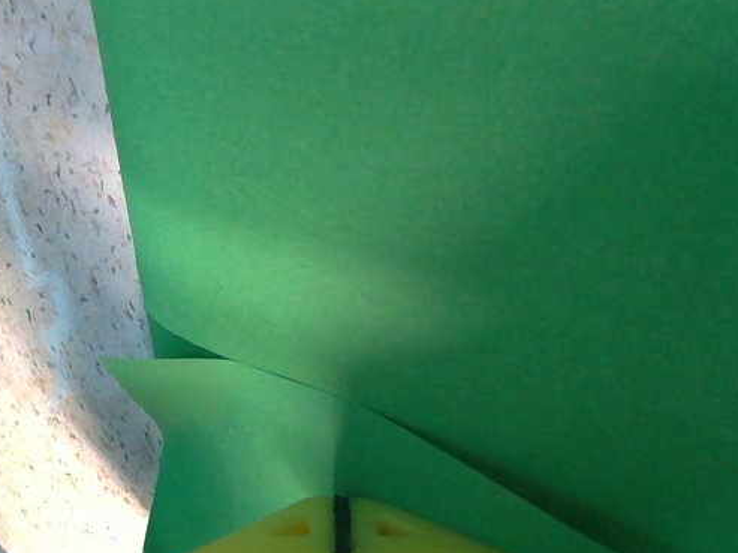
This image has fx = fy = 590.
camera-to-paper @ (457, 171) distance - 6.1 centimeters
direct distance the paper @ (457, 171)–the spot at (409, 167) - 0.6 centimeters
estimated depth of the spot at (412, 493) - 8.0 centimeters
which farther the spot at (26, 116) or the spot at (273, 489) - The spot at (26, 116)
